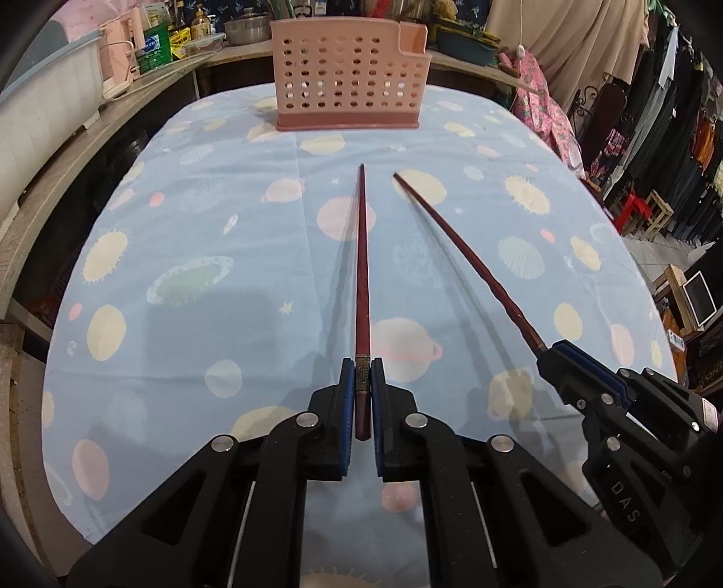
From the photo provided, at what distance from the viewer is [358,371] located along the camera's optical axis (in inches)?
4.77

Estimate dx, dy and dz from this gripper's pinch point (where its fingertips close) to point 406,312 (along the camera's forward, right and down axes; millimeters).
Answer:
(46, 28, -22)

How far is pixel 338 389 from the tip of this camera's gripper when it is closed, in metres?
0.034

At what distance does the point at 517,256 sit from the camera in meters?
0.212

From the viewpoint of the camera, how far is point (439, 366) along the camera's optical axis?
159 mm

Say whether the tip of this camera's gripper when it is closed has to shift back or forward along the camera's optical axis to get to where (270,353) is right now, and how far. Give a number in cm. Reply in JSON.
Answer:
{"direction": "forward", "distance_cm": 2.5}

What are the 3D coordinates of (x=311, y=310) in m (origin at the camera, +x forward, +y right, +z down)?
(0.172, -0.032, 0.011)

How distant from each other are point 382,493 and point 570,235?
301 millimetres

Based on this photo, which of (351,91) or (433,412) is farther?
(351,91)

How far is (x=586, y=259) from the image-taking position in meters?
0.223

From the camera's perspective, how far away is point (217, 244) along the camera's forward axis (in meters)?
0.193

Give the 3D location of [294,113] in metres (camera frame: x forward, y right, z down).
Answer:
(0.276, -0.081, -0.215)

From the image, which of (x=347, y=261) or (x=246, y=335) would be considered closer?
(x=246, y=335)

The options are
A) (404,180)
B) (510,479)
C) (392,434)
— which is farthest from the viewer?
(404,180)

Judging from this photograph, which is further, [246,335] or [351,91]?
[351,91]

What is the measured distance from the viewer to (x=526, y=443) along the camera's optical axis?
134 mm

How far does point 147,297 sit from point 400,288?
189 mm

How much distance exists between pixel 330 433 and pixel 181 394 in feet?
0.386

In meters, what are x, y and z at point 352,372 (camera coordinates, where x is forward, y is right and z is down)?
(0.111, -0.004, 0.032)

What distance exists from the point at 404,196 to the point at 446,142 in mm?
140

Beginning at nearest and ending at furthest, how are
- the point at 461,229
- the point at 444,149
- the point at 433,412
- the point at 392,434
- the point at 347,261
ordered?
the point at 392,434 → the point at 433,412 → the point at 347,261 → the point at 461,229 → the point at 444,149

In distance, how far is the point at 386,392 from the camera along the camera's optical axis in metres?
0.093

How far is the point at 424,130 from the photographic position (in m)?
0.311

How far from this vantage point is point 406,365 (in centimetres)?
15.8

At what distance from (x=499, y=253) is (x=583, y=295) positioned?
9.7cm

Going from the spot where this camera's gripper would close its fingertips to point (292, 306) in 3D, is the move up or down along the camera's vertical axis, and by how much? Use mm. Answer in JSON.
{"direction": "up", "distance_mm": 26}

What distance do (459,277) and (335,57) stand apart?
0.263 meters
